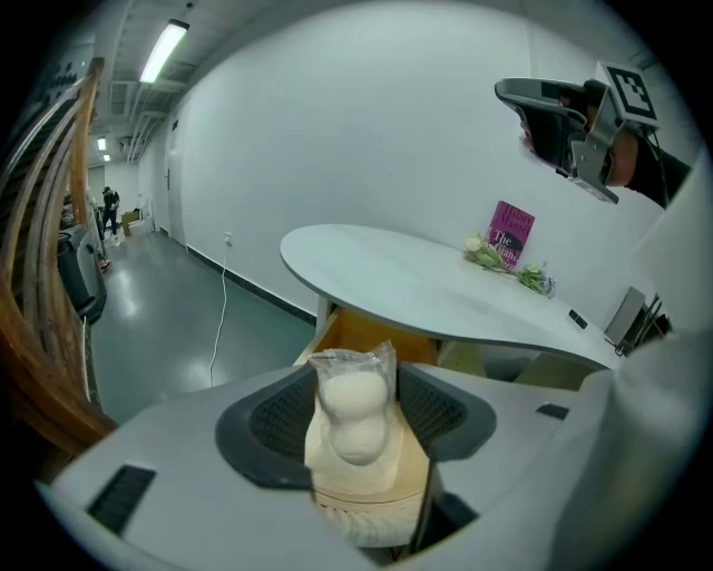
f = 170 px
So is the drawer located at (x=368, y=336) further from the camera than 6 inches, would you say? (Y/N)
Y

So is the spot at pixel (x=226, y=292) further from the camera than 65 inches, would you say? (Y/N)
N

So is the spot at pixel (x=494, y=210) further from the camera than 10 inches, would you say? (Y/N)
Y

